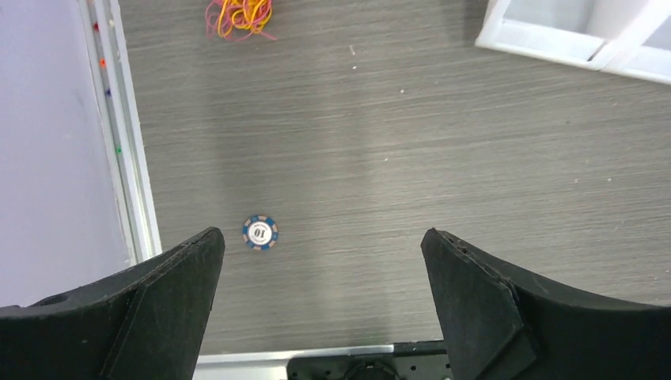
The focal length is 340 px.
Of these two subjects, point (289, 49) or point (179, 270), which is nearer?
point (179, 270)

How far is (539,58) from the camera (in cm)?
34.7

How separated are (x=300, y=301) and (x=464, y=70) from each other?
31.3 cm

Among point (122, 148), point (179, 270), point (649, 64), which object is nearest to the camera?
point (179, 270)

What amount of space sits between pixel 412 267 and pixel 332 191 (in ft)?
0.412

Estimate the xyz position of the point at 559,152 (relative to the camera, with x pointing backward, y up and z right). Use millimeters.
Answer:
(-360, 41, 238)

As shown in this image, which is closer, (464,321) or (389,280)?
(464,321)

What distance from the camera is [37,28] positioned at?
34.7 centimetres

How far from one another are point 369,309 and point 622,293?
0.284 metres

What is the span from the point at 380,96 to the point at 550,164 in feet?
0.641

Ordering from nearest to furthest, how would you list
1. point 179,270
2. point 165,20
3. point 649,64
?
point 179,270, point 649,64, point 165,20

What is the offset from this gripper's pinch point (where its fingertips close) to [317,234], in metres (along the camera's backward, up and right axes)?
(-0.239, -0.031, -0.017)

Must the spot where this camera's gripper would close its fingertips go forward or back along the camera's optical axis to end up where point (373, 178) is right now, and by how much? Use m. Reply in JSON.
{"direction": "forward", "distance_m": 0.225}

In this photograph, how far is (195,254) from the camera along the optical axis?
0.113 metres

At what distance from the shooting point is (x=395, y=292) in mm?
394

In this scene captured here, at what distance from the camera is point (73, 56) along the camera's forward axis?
1.273 ft

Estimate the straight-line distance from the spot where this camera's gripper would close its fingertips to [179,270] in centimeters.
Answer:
6.5

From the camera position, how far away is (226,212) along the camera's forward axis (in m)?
0.390

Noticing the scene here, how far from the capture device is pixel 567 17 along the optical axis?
0.337 m

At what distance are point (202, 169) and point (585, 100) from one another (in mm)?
415

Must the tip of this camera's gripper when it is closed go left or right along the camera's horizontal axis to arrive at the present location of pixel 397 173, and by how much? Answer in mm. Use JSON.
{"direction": "right", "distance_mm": 71}

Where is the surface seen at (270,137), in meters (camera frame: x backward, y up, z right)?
(-0.374, 0.058, -0.071)

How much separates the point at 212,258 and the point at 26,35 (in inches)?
14.74

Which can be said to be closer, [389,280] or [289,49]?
[289,49]

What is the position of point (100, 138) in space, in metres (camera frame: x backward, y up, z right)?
(-0.408, 0.062, -0.284)

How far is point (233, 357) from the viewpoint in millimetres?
417

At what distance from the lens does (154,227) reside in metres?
0.397
